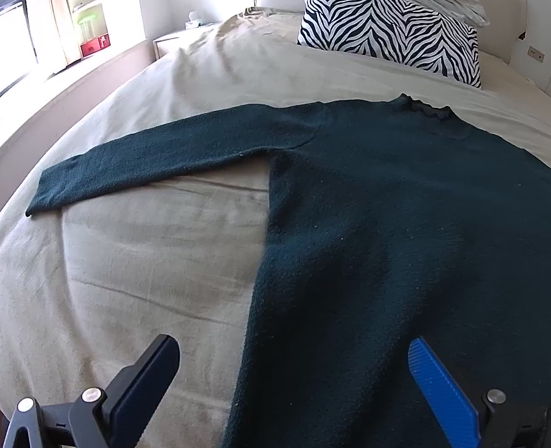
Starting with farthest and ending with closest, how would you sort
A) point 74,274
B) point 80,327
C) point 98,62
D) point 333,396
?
point 98,62 > point 74,274 > point 80,327 > point 333,396

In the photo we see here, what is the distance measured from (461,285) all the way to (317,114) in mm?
307

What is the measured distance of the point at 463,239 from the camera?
0.24 metres

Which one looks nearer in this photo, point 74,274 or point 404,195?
point 74,274

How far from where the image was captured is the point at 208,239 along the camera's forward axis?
239mm

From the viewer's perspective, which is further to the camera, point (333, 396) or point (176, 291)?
point (176, 291)

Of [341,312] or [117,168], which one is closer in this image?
[341,312]

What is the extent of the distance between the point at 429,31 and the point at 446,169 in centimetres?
68.1

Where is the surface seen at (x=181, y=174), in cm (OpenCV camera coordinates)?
(-10.5, -5.6, 29.7)

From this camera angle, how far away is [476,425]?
4.4cm

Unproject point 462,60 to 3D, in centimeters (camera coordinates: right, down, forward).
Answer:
(56.6, -53.7, 61.8)

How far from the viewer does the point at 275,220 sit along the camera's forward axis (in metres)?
0.26

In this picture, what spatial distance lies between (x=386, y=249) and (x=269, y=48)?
710mm

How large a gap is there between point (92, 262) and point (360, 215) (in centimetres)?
26.4

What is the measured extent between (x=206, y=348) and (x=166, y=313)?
4.4cm

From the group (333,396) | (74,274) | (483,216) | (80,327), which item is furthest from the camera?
(483,216)

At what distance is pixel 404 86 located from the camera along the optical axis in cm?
51.4

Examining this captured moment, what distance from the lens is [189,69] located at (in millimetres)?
571

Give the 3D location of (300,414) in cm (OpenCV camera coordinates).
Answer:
(1.4, 11.9, 14.6)

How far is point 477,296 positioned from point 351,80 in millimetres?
478

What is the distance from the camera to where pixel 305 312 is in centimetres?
19.3

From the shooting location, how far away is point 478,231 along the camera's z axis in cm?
24.6

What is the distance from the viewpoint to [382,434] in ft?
0.43
